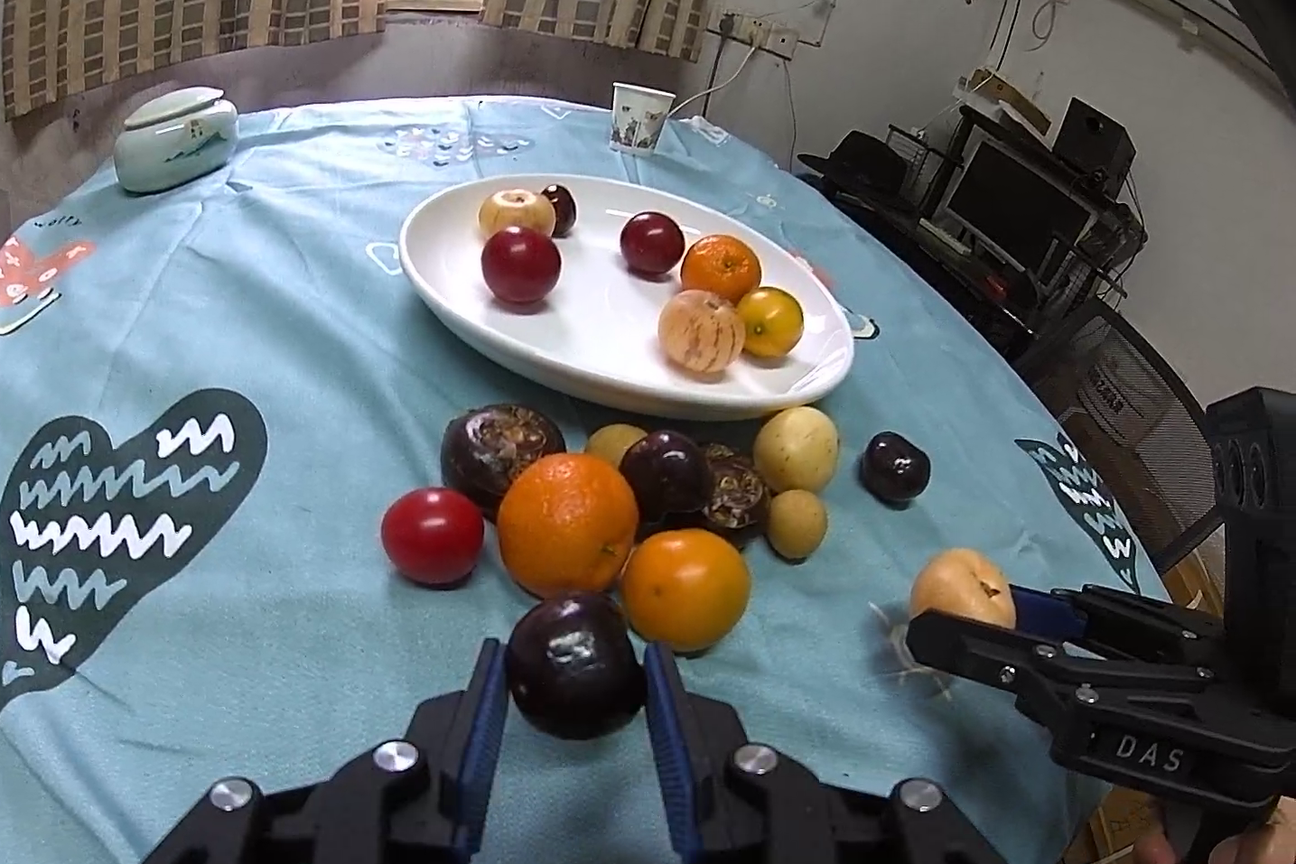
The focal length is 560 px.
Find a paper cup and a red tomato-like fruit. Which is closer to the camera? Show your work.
Paper cup: pixel (641, 107), depth ~ 49.4 cm
Red tomato-like fruit: pixel (430, 527), depth ~ 16.1 cm
Compare the depths: 16.1 < 49.4
Closer: red tomato-like fruit
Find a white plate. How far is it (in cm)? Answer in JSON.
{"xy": [591, 344], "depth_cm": 26.0}
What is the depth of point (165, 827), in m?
0.104
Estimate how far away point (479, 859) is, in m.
0.123
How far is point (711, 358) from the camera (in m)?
0.243
